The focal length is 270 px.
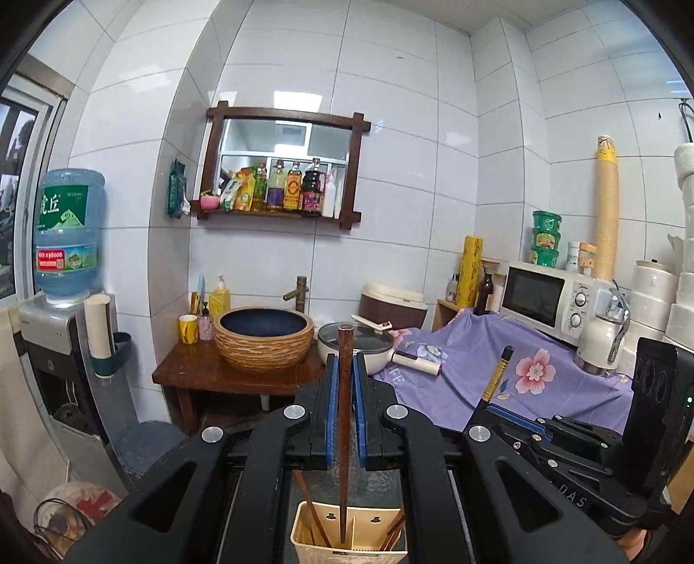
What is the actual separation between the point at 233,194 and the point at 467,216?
122.5cm

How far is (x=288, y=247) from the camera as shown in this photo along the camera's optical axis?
1.189m

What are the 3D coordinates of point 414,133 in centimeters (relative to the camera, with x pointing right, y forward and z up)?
(35.9, 119.9, 83.5)

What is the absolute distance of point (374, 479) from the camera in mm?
468

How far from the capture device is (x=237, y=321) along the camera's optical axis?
3.371 feet

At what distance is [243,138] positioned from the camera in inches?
40.61

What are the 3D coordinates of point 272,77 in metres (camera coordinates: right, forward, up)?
(-0.373, 0.974, 1.071)

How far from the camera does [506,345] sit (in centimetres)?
89.1

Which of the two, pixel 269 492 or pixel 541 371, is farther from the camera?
pixel 541 371

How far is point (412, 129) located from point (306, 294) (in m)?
1.028

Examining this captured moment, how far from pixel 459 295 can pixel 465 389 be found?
0.575 m

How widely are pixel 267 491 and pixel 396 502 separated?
1.719ft

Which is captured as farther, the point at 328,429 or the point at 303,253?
the point at 303,253

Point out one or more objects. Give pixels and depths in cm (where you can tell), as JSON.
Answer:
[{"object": "woven basin", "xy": [263, 343], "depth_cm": 80.1}, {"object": "water dispenser", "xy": [65, 278]}, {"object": "brown wooden chopstick", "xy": [345, 417]}, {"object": "white pot", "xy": [356, 345]}, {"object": "purple floral cloth", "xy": [463, 362], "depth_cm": 95.0}, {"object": "microwave", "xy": [551, 300], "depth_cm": 78.5}]

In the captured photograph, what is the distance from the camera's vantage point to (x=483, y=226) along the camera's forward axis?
1.307 metres

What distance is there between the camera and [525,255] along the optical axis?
105.0 centimetres

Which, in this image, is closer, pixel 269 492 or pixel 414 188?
pixel 269 492

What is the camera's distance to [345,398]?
116mm
